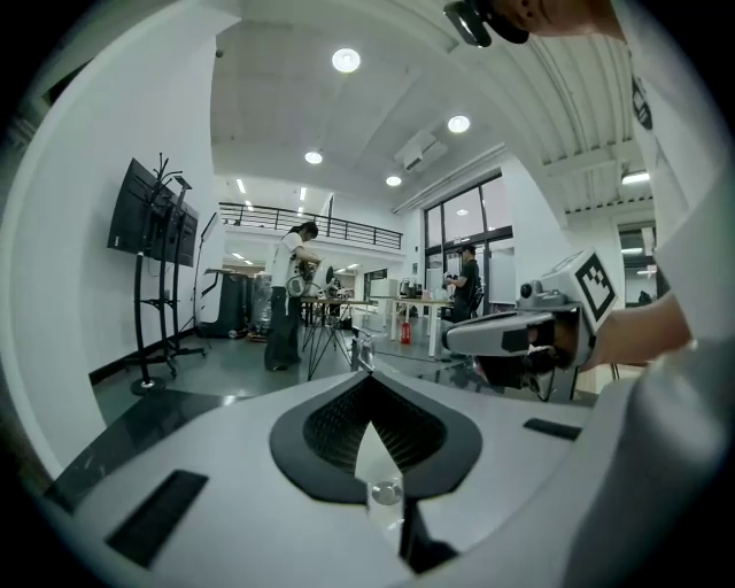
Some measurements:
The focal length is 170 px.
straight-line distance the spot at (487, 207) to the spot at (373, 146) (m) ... 3.94
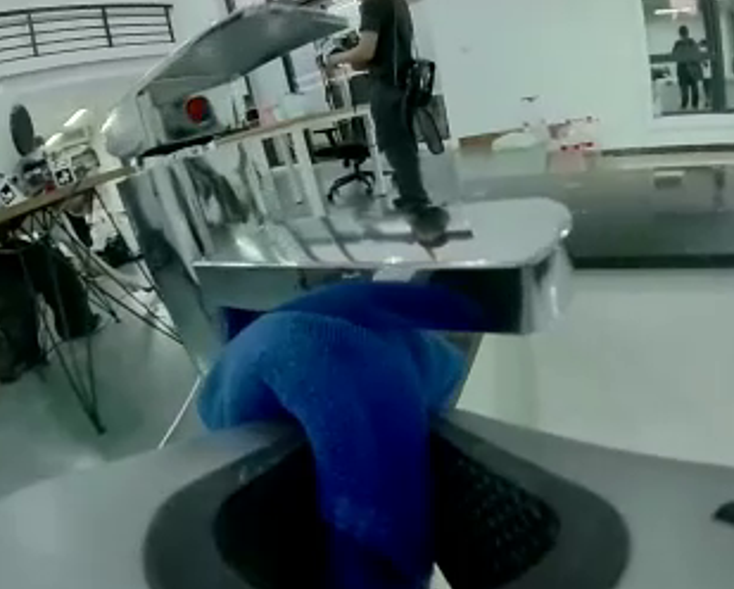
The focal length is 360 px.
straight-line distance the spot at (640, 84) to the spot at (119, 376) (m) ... 4.97
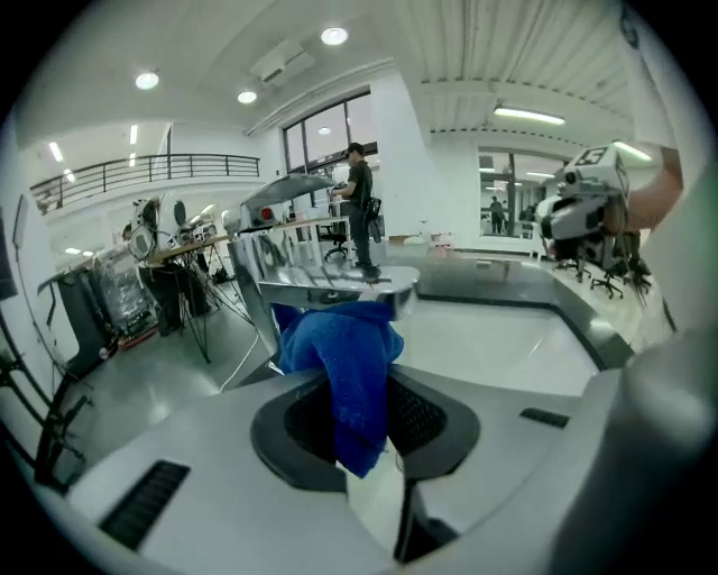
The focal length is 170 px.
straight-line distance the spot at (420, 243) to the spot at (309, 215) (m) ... 2.72
